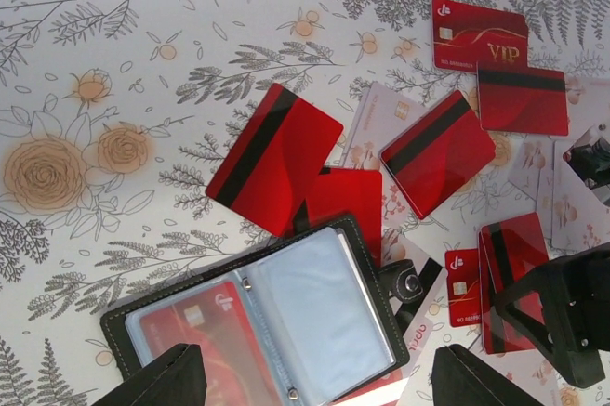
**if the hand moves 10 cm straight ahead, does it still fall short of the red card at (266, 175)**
yes

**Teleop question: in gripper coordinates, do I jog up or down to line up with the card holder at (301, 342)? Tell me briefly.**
Shift down.

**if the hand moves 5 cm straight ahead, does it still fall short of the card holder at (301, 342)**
yes

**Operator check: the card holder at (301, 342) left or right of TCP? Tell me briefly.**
The answer is left.

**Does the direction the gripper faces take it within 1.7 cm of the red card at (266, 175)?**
no

